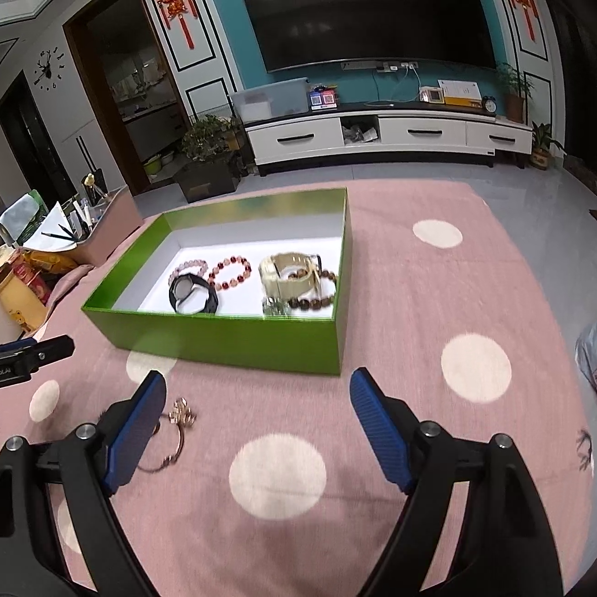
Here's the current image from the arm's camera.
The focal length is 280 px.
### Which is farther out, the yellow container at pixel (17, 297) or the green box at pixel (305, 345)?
The yellow container.

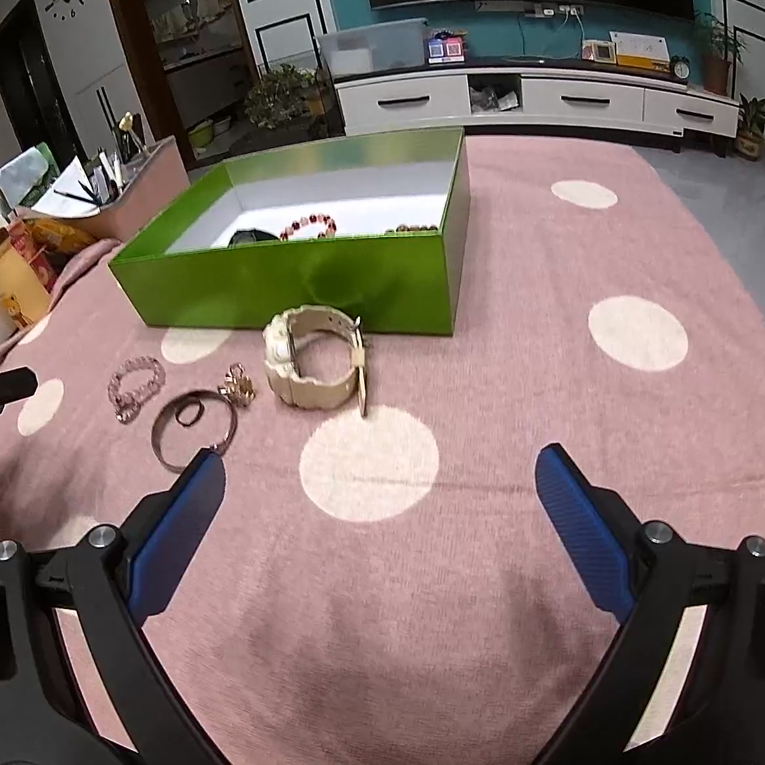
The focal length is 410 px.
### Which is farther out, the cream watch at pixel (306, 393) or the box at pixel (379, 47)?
The box.

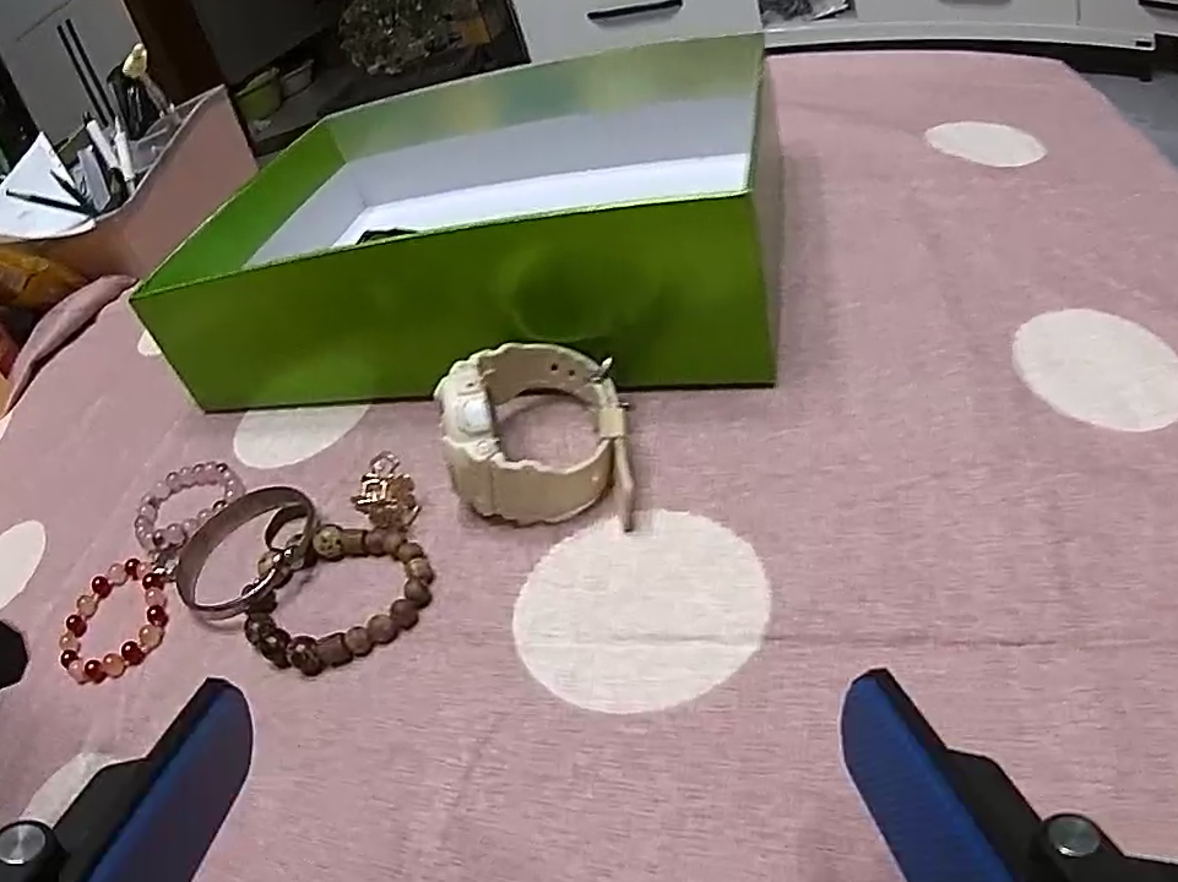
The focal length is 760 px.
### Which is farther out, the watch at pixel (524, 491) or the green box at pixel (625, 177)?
The green box.

